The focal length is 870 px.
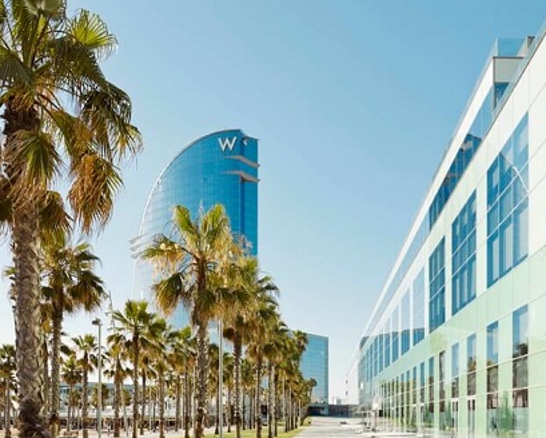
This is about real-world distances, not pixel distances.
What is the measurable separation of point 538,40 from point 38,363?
23602 mm

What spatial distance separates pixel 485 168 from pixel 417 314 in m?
28.0

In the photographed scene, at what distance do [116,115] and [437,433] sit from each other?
4535 centimetres

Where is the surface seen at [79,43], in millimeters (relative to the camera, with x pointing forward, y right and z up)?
(13538, -2927, 2657)

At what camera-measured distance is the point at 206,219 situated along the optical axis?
28.9 meters

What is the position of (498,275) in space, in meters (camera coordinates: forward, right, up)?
(37.16, 9.77, -2.45)

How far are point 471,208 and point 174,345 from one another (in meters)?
37.2

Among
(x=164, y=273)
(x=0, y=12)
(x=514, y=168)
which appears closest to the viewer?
(x=0, y=12)

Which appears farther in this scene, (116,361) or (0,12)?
(116,361)

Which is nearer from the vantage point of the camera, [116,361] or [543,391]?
[543,391]

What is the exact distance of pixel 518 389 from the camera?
33.0 meters

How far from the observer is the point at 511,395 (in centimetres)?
3421

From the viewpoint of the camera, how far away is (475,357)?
42.0 metres

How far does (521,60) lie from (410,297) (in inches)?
1547

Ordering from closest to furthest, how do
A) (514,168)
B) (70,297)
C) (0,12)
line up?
(0,12), (514,168), (70,297)

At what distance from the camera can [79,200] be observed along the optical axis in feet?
45.9

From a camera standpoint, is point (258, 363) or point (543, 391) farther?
point (258, 363)

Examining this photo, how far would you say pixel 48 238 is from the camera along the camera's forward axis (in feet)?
48.8

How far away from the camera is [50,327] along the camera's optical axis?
42.3 metres

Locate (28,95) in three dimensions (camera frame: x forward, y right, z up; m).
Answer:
(12.88, -3.51, 1.77)

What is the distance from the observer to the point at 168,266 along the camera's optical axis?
28.8 meters

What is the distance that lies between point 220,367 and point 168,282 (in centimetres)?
1138

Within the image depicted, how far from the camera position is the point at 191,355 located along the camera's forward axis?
2968 inches
